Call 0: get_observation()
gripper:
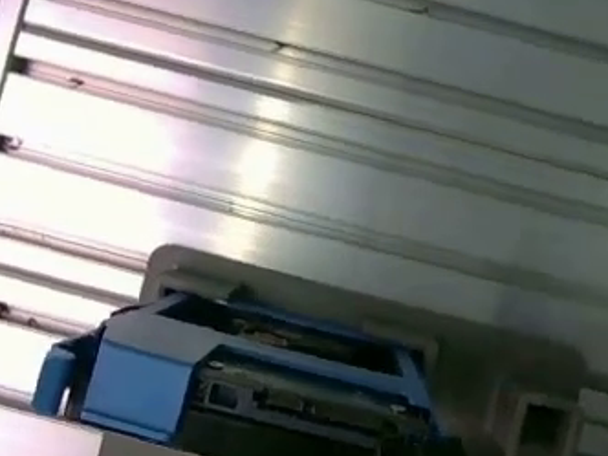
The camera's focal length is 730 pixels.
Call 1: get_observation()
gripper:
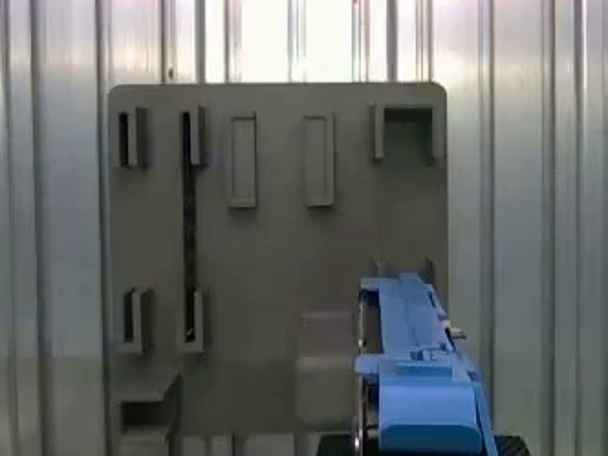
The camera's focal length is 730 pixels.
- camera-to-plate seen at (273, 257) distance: 0.455 metres
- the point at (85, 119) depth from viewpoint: 0.462 metres
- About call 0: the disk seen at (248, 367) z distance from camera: 0.226 metres
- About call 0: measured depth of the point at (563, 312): 0.354 metres
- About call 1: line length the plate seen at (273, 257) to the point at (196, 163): 0.075 metres
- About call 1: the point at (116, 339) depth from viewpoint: 0.442 metres
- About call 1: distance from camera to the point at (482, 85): 0.455 metres
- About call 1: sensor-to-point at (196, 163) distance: 0.430 metres
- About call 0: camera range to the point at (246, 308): 0.335 metres
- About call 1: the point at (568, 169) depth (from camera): 0.455 metres
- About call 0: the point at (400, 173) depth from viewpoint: 0.360 metres
